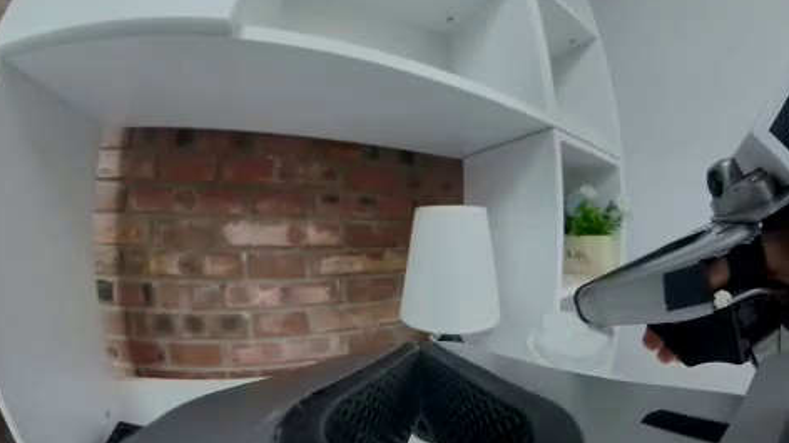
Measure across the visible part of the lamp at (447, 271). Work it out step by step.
True size: about 12.2 cm
Opposite edges: (407, 271), (493, 271)
Size in pixels = 493 - 407 = 86 px
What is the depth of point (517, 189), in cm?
40.6
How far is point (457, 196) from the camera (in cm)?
62.1
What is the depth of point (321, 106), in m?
0.30
